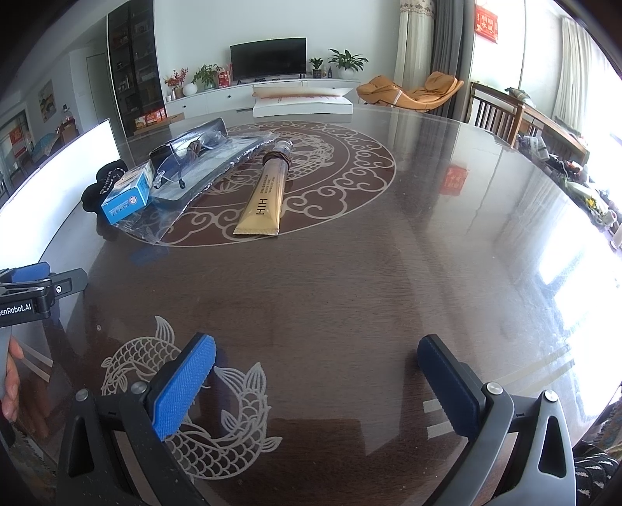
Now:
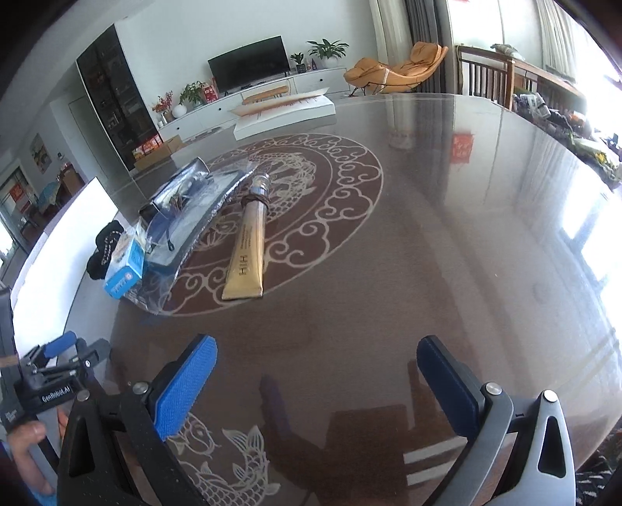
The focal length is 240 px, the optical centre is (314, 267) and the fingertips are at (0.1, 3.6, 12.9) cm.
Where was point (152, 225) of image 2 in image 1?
[164, 165]
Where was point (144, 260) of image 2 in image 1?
[149, 194]
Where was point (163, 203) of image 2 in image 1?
[179, 149]
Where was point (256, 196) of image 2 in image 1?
[281, 154]
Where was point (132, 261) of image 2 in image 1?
[140, 187]
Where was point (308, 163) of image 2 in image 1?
[326, 144]
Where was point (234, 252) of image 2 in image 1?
[252, 195]
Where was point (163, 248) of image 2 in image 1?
[173, 185]
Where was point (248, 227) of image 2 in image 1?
[270, 177]
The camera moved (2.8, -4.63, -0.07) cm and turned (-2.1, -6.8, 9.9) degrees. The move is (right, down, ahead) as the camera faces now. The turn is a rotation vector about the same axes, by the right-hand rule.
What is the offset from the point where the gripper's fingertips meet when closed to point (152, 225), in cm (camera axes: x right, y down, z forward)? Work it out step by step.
In image 1: (164, 165)
Lens distortion: too large to triangulate
Depth by eye: about 21.4 cm
Right of the camera: about -17.5 cm
Down from the camera: about -4.6 cm
Offset = (right, down, depth) - fingertips = (-17.5, -4.6, 21.4) - (0.1, 3.6, 12.9) = (-17.6, -8.2, 8.5) cm
Between the fingers? no
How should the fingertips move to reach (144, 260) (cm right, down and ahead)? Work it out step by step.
In image 1: (149, 194)
Lens distortion: too large to triangulate
Depth by eye: about 22.1 cm
Right of the camera: about -19.2 cm
Down from the camera: about -0.8 cm
Offset = (right, down, depth) - fingertips = (-19.2, -0.8, 22.1) - (0.1, 3.6, 12.9) = (-19.3, -4.4, 9.2) cm
Between the fingers? no
